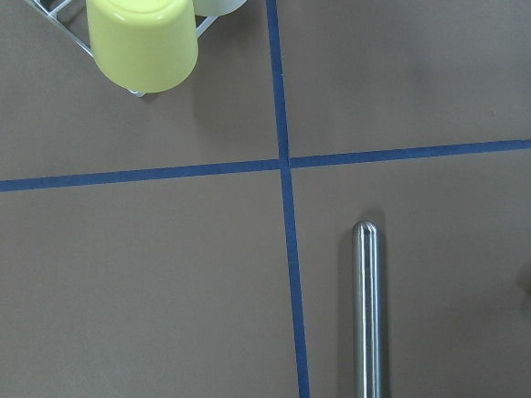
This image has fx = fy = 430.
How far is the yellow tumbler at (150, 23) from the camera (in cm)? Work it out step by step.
Actual size ≈ 6.3 cm
Edge pixels: (88, 27), (193, 21)
Apparent size = √((193 − 88)² + (27 − 21)²) = 105 px
Depth = focal length × actual size ÷ apparent size = 430 × 6.3 ÷ 105 = 25.8 cm
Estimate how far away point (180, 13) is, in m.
0.252
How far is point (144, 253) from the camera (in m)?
0.388
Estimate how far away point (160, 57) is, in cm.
27.3
